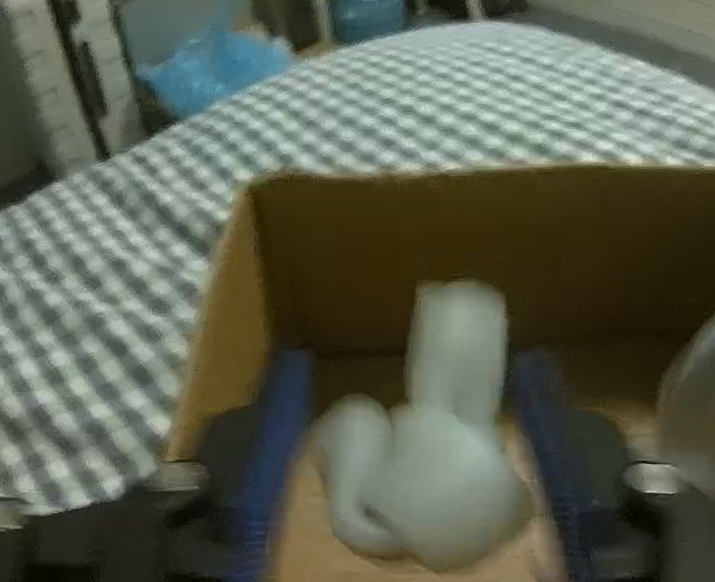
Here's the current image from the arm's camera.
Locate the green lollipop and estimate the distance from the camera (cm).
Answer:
can't see any green lollipop
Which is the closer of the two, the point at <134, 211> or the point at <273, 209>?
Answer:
the point at <273, 209>
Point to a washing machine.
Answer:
not found
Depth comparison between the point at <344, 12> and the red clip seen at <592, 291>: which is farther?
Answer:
no red clip visible
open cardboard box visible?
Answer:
yes
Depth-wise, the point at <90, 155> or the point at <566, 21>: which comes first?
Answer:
the point at <90, 155>
